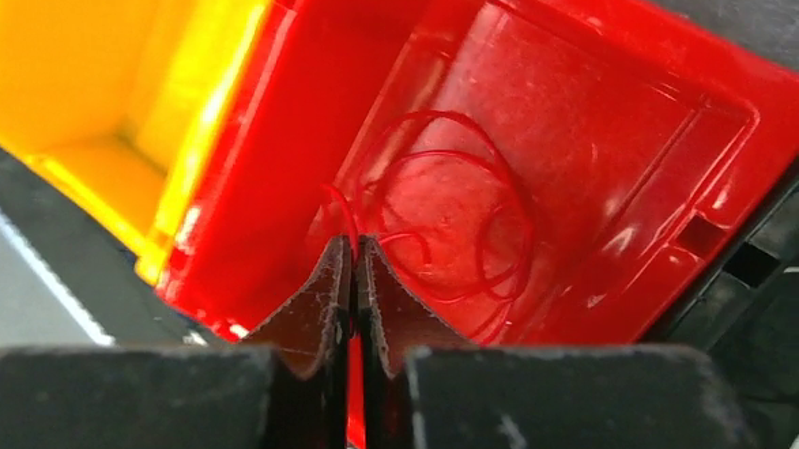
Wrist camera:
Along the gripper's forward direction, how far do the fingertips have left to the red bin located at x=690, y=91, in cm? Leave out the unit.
0.6

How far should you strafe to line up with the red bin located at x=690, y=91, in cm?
right: 7.3

